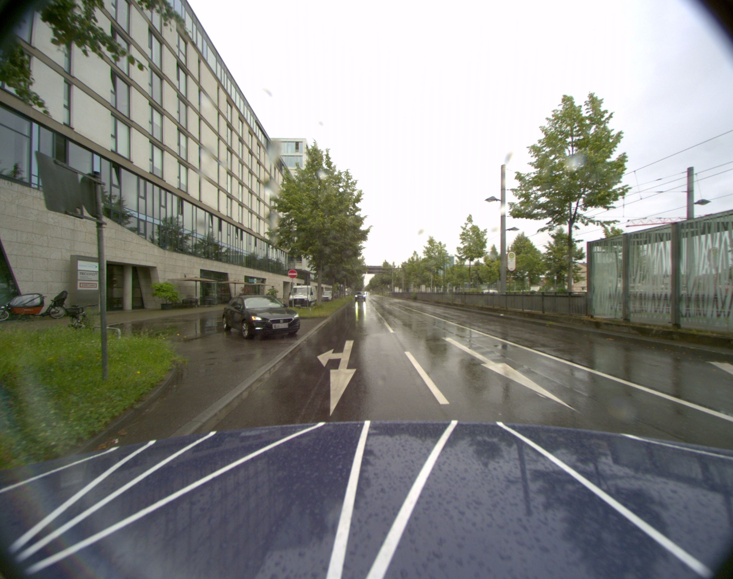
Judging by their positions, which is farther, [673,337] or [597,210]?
[597,210]

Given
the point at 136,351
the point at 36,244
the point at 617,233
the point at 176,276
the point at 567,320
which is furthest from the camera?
the point at 176,276

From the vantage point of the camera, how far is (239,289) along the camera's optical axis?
34.1 metres

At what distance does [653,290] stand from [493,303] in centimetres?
864

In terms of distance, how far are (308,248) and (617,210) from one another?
17097 mm

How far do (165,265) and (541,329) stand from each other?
26427mm

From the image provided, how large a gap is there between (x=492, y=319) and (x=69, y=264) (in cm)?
2338

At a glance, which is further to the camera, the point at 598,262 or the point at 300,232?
the point at 300,232

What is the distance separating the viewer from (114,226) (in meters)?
16.9

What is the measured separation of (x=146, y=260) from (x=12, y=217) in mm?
7460

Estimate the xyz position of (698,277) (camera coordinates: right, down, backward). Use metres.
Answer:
(7.68, -0.34, -5.98)

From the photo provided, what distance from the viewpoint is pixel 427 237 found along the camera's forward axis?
98.5 ft

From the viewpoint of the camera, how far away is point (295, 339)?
875cm

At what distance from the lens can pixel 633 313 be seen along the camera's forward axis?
7.48 m

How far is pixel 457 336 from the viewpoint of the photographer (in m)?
8.90

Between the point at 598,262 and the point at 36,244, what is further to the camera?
the point at 36,244

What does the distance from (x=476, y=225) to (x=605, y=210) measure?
11477mm

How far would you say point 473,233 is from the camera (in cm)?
1944

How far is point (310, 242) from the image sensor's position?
64.8 feet

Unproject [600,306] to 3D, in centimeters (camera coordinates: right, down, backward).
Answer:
(765, 46, -845)

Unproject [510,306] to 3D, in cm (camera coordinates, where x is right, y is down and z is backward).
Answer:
(760, 72, -1375)

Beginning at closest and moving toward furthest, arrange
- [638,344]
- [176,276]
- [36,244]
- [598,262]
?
1. [638,344]
2. [598,262]
3. [36,244]
4. [176,276]

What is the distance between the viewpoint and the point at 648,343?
6730mm
